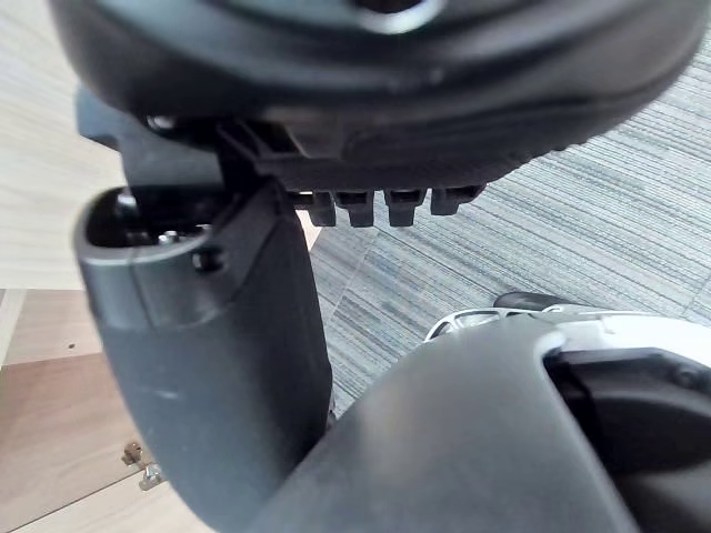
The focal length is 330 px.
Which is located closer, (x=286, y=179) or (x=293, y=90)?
(x=293, y=90)

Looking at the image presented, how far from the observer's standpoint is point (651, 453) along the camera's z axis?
65 mm

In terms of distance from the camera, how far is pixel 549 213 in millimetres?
582

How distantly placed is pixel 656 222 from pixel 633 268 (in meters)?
0.078

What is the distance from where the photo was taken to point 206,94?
0.045 meters

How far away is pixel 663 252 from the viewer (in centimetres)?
52.2

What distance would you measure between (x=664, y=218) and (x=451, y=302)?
13.96 inches

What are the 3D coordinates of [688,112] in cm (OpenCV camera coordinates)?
(51.4, -24.8, 52.0)

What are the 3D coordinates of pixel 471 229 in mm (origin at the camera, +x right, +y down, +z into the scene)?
(204, -76, 628)

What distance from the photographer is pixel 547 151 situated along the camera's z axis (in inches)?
2.67

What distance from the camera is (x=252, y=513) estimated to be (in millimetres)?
63

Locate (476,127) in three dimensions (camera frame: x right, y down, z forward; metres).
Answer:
(0.018, -0.023, 0.054)

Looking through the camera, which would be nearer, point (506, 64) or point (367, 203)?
point (506, 64)

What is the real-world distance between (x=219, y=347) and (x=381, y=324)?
640mm

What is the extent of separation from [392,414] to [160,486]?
81.8 centimetres

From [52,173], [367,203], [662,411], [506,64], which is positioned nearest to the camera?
[506,64]

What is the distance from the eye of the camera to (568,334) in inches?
3.67

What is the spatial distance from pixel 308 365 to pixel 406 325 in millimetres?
614

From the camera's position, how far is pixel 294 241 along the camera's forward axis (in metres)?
0.061

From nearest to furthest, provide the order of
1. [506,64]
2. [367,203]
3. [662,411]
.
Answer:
[506,64], [662,411], [367,203]

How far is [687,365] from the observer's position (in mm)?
73

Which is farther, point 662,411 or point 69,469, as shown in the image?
point 69,469

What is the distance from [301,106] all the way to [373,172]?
0.025 meters
